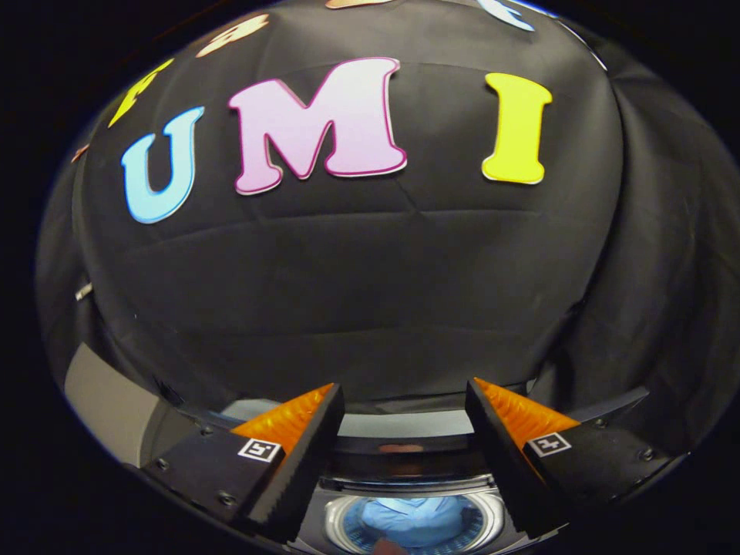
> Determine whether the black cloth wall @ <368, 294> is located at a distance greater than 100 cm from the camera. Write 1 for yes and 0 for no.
0
